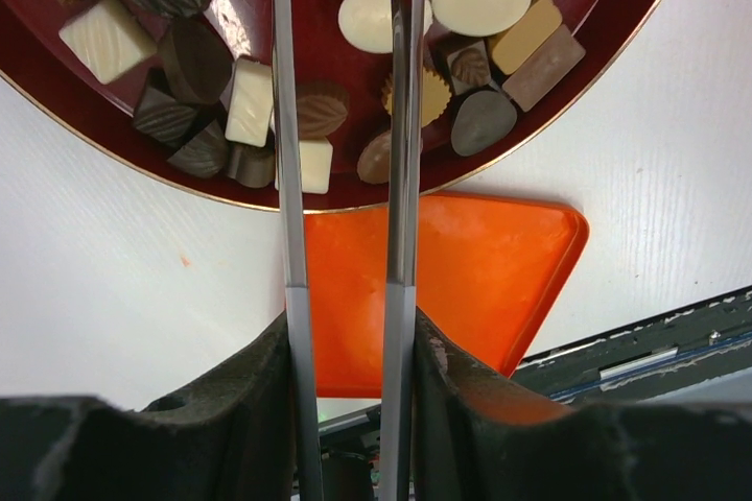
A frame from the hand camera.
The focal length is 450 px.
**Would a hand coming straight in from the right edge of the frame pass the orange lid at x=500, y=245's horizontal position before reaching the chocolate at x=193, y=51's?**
yes

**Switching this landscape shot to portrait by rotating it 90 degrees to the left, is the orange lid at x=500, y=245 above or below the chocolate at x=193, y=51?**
above

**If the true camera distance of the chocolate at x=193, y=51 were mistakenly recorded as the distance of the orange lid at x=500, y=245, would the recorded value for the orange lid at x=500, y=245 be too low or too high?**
too low

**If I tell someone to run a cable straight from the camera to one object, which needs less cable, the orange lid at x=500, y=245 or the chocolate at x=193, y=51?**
the chocolate

